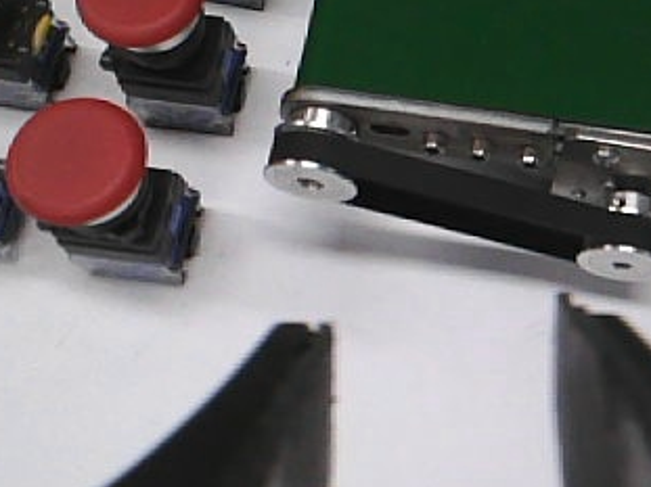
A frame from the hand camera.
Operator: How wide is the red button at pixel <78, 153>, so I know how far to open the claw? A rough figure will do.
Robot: approximately 38 millimeters
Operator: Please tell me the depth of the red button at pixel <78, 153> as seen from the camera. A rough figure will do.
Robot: approximately 285 millimeters
